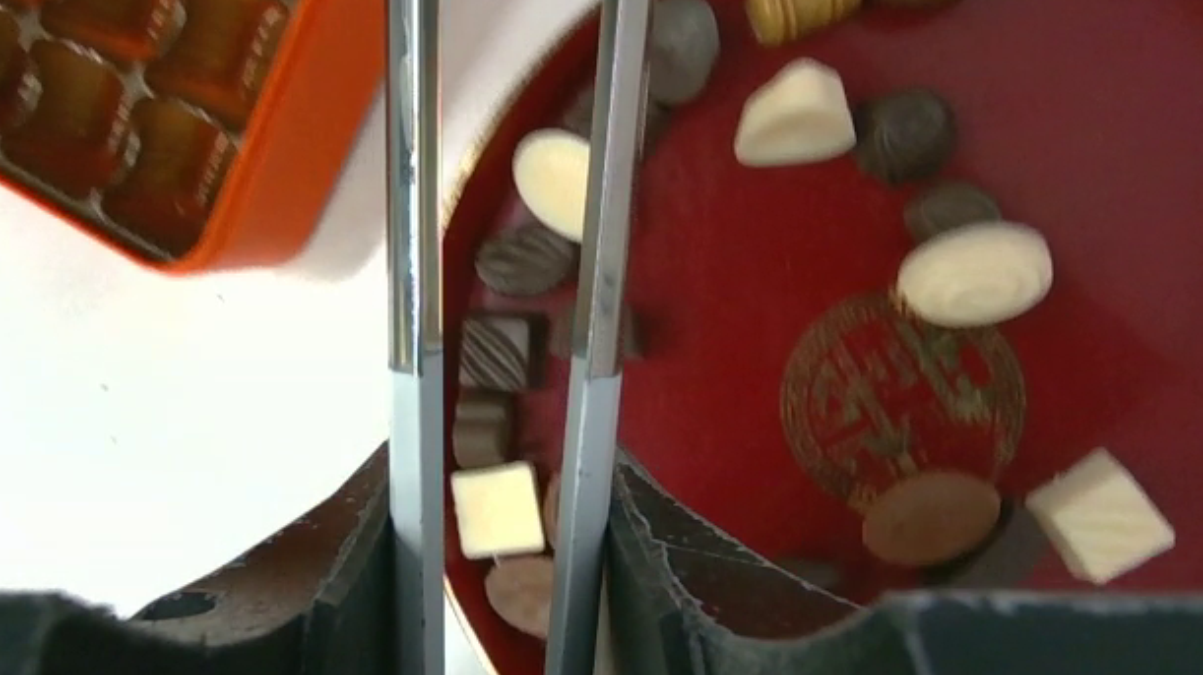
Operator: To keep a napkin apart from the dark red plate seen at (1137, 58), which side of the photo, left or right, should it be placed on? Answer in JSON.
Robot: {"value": "left"}
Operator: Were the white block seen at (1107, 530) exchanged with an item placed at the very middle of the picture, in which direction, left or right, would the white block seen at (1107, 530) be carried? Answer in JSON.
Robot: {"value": "left"}
